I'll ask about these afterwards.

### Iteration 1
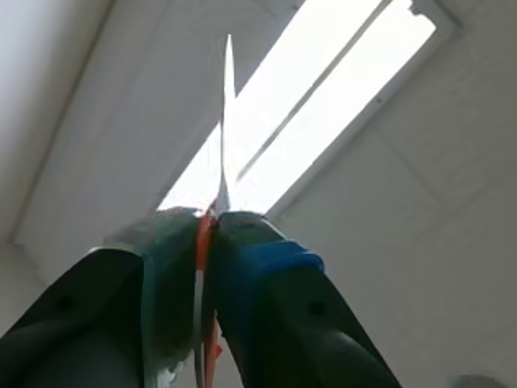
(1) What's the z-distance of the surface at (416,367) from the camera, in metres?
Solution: Estimated at 1.60 m.

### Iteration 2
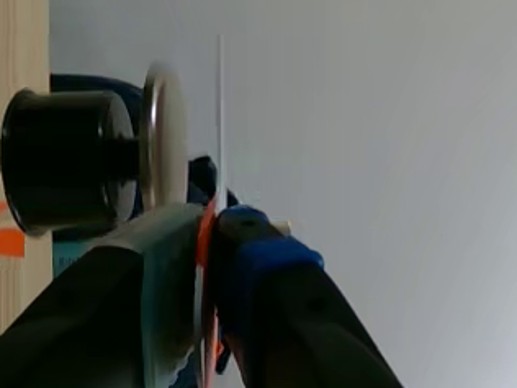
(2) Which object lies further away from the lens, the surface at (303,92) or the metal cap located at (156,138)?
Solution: I think the surface at (303,92).
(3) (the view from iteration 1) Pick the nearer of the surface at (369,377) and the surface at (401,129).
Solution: Closer: the surface at (369,377)
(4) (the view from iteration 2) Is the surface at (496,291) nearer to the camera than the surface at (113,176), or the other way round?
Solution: the surface at (113,176)
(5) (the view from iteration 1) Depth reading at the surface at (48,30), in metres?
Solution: 1.63 m, roughly.
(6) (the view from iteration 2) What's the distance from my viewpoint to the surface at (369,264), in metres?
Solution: Maybe 1.18 m.
